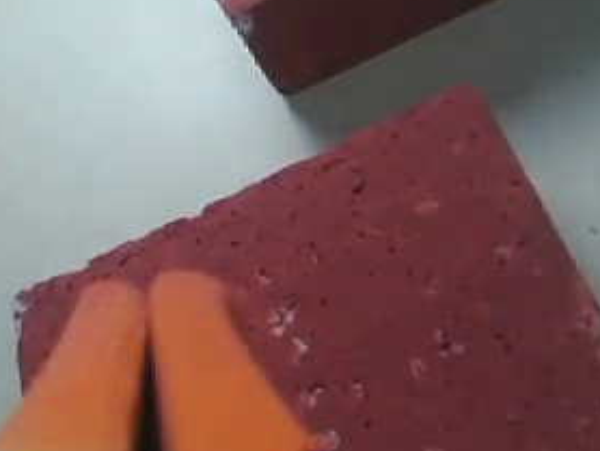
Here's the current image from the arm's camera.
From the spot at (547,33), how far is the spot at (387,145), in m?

0.079 meters

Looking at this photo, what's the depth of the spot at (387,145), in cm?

21.9 centimeters

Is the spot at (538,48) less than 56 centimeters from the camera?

yep

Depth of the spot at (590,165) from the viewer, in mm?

263 millimeters

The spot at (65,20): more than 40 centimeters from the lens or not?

nope

